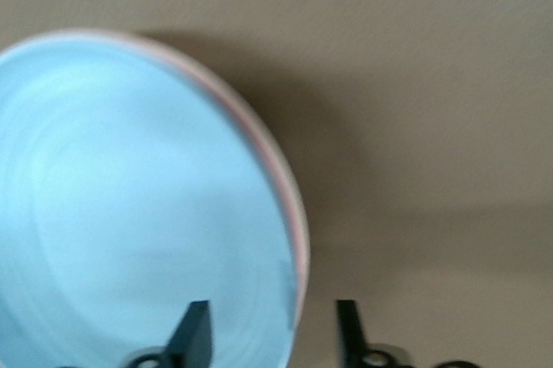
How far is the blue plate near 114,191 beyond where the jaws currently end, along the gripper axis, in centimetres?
The blue plate near 114,191 is 5.6 centimetres ahead.

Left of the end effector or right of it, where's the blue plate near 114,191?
For the blue plate near 114,191, it's left.

